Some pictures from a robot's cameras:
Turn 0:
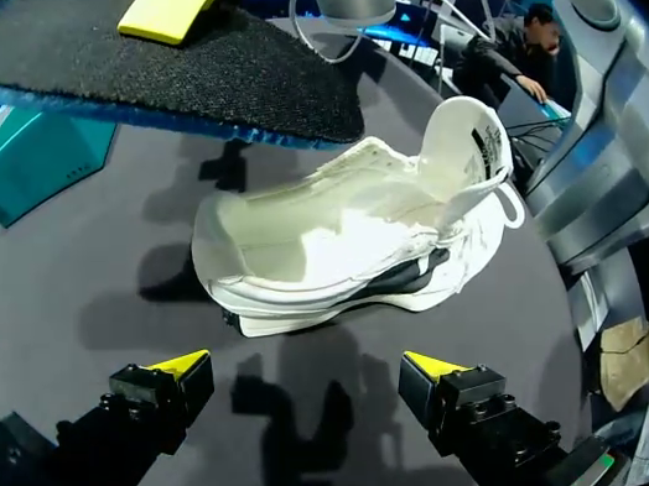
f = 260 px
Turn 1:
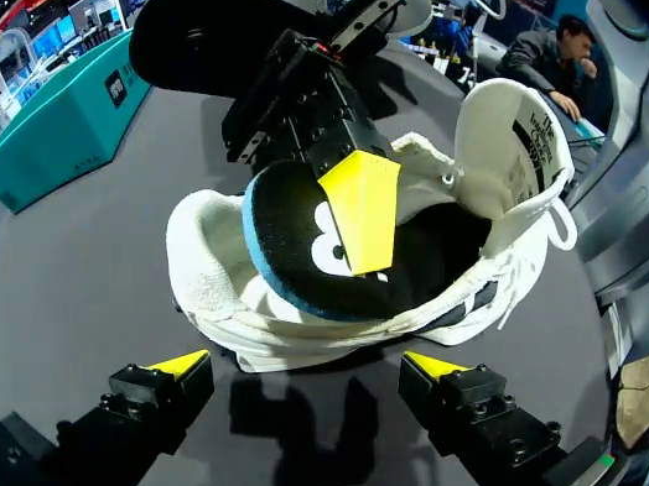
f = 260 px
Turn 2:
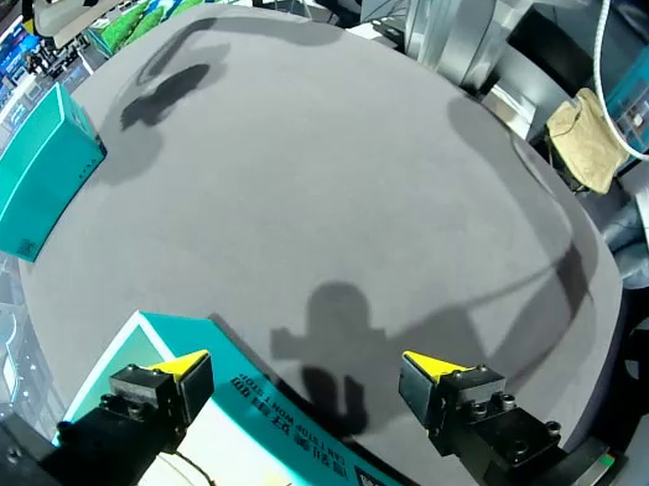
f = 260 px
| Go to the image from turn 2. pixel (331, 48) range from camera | 45.4cm |
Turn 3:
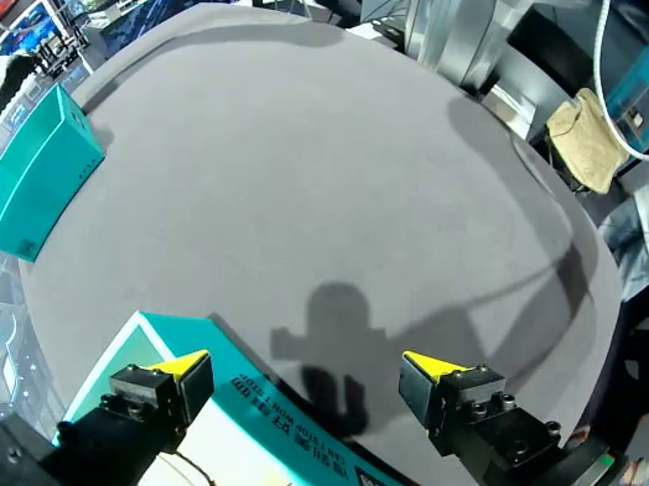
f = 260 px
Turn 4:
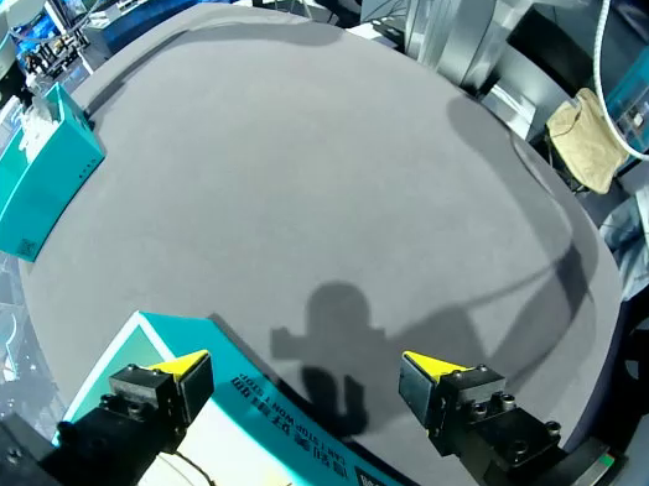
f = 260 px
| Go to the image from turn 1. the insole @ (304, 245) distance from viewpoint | 8.1cm |
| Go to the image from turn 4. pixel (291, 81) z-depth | 41.2cm |
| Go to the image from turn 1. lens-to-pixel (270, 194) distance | 8.2cm |
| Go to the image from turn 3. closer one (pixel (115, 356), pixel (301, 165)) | pixel (115, 356) |
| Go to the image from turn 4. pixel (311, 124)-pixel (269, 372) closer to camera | pixel (269, 372) |
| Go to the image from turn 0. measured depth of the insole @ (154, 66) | 4.0cm |
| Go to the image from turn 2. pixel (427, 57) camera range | 64.0cm |
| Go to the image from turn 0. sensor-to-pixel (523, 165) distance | 71.4cm |
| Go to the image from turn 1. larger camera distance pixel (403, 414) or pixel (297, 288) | pixel (403, 414) |
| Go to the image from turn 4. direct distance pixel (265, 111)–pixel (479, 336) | 46.1cm |
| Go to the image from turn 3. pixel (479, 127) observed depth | 39.1cm |
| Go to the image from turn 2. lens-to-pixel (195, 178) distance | 34.5cm |
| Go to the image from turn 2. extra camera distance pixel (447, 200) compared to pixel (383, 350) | 6.1cm |
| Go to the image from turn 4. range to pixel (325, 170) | 34.9cm |
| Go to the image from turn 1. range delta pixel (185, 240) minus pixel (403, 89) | -29.3cm |
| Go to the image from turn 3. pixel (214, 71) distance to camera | 43.2cm |
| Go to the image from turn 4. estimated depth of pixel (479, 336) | 28.2cm |
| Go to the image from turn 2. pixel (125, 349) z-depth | 15.2cm |
